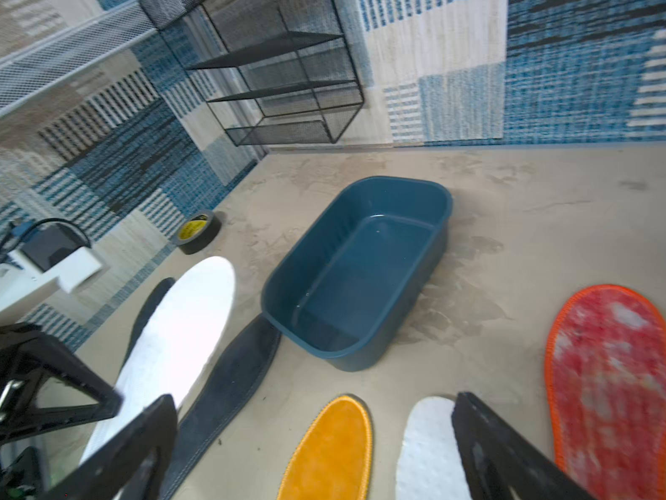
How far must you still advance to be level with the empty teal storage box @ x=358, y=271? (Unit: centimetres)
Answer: 28.1
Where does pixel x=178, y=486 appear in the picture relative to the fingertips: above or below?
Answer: below
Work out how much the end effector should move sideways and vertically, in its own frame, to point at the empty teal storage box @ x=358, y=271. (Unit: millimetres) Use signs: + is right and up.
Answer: (+57, -114)
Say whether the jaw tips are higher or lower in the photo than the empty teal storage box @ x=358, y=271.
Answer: lower
